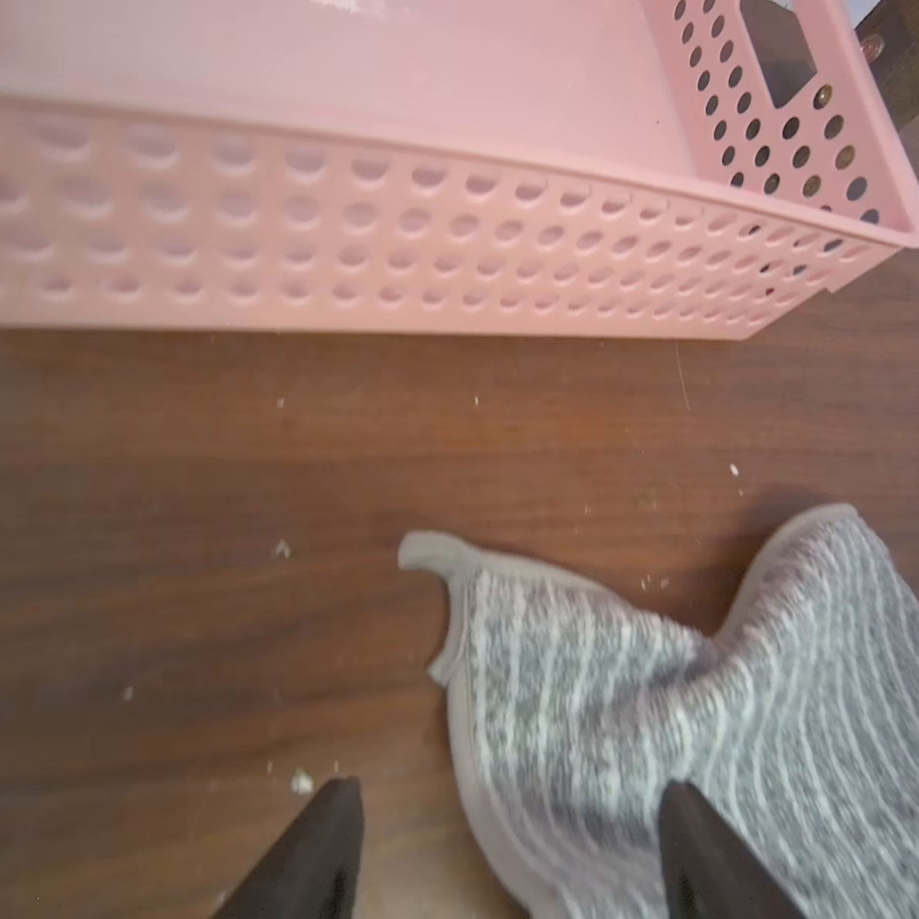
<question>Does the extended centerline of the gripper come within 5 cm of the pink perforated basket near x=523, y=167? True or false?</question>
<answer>False.</answer>
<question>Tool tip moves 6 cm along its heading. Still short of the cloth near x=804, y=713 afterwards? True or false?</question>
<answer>True.</answer>
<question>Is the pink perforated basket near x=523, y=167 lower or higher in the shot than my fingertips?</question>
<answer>The pink perforated basket near x=523, y=167 is higher in the shot.</answer>
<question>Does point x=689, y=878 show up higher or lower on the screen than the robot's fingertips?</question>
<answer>In the photo, point x=689, y=878 appears lower than the robot's fingertips.</answer>
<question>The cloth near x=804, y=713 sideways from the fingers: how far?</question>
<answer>11.9 cm right or so.</answer>
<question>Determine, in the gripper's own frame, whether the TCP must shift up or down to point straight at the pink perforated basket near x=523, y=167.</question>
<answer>You'd move up.</answer>
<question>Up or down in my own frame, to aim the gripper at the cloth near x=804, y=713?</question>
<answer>You'd move down.</answer>
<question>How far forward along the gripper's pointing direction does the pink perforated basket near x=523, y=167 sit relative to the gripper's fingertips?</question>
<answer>I'd say 8.4 cm.</answer>
